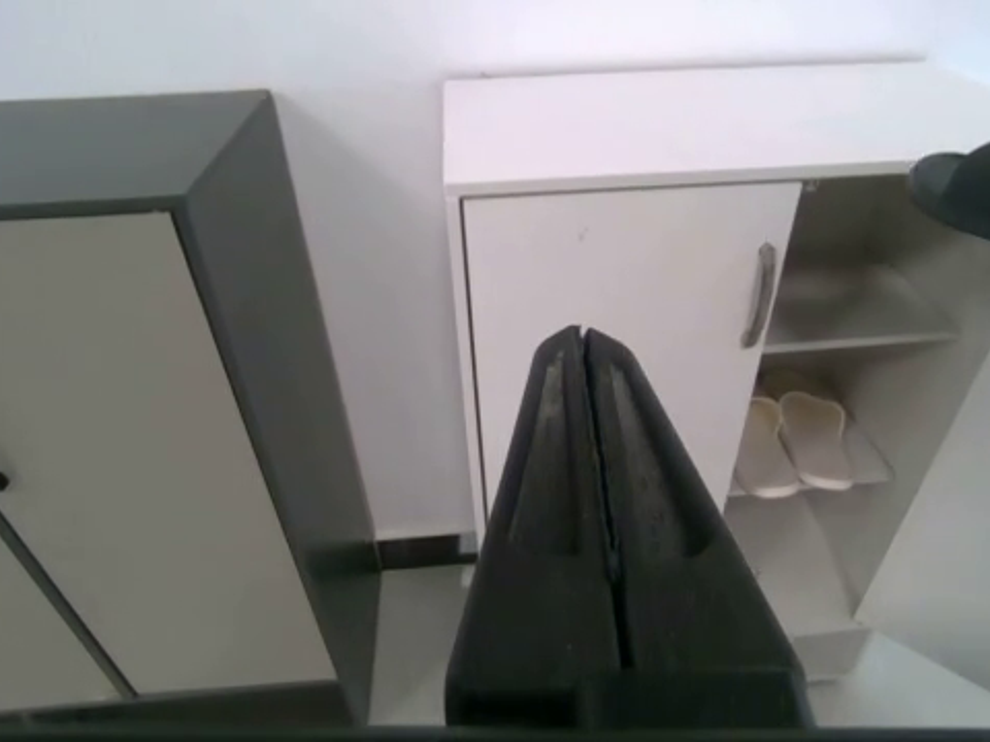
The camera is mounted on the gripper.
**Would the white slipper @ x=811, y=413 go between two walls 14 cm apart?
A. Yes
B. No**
A.

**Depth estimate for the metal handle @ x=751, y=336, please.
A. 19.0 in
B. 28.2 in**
A.

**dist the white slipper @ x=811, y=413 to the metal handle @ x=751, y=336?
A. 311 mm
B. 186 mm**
A.

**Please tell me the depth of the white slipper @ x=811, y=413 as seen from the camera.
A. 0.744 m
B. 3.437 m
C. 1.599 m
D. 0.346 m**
A.

